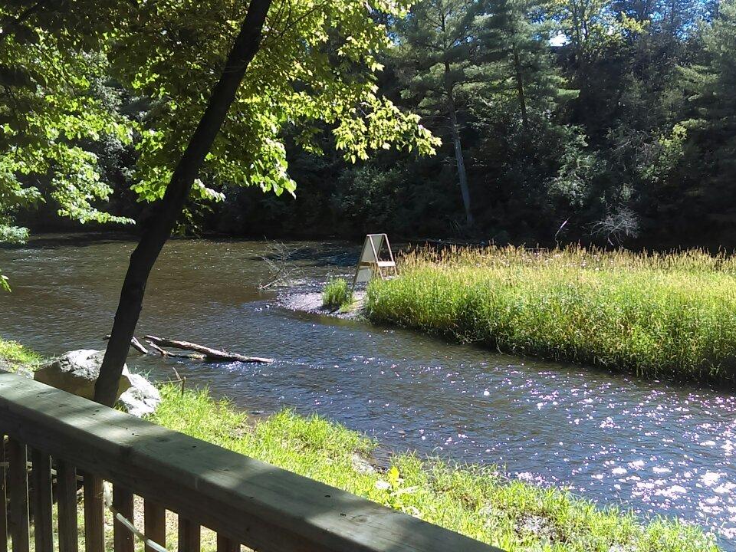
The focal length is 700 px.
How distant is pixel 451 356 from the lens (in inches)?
416

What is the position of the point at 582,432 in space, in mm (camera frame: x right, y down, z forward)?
(2242, 1632, 7184)

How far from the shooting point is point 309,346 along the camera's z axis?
443 inches

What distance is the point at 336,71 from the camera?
4.16 m

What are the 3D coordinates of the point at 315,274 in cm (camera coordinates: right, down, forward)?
(-150, -3, 2012)

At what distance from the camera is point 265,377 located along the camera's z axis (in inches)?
368

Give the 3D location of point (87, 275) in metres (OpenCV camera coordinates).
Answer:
(-7.60, -0.01, 19.35)

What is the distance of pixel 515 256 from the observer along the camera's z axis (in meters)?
13.1

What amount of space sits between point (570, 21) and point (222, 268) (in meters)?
19.8

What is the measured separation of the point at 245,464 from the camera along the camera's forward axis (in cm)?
145

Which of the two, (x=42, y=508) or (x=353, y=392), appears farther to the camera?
(x=353, y=392)

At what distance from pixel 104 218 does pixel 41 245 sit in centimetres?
2238

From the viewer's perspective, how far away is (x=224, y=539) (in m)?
1.44

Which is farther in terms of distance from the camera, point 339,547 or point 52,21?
point 52,21

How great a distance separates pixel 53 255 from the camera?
80.9 ft

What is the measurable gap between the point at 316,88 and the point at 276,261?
18544 mm

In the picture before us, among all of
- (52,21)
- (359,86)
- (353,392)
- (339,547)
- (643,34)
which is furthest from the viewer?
(643,34)

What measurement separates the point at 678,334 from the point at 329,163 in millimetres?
28241

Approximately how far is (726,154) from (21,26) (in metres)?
23.6

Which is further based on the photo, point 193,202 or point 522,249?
point 522,249

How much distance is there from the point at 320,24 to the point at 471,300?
8.10 metres

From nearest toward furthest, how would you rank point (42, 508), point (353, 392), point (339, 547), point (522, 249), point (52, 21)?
point (339, 547), point (42, 508), point (52, 21), point (353, 392), point (522, 249)

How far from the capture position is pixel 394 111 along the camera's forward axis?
15.8ft
